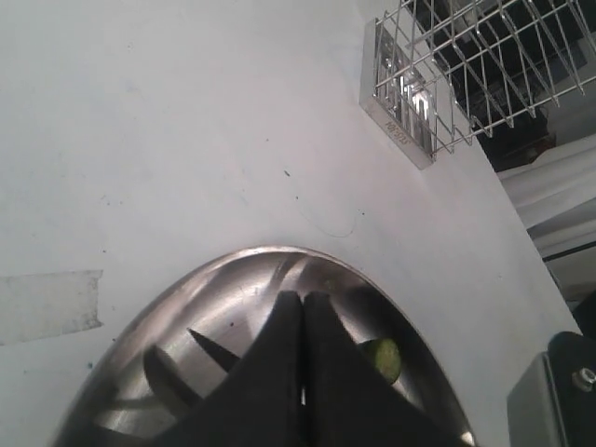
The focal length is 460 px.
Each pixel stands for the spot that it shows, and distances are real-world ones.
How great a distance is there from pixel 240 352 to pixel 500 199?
0.538 meters

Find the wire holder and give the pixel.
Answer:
(466, 75)

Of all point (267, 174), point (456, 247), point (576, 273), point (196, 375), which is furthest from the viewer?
point (576, 273)

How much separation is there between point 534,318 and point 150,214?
0.463 m

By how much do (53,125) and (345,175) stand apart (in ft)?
0.649

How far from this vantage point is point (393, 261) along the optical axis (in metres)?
0.322

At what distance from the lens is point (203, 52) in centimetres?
26.1

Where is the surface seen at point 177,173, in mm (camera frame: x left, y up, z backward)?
(54, 13, -206)

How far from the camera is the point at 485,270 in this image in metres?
0.458

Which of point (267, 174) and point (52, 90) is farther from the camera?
point (267, 174)

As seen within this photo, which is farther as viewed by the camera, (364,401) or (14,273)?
(14,273)

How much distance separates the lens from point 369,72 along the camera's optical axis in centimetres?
42.8

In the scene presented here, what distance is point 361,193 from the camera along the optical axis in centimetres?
33.2

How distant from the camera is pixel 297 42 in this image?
360mm

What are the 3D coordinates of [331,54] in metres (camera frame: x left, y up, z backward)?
(-0.029, 0.128, -0.398)

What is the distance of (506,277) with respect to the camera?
49.5 cm

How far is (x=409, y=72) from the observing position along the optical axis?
19.92 inches

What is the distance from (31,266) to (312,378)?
10.6 centimetres
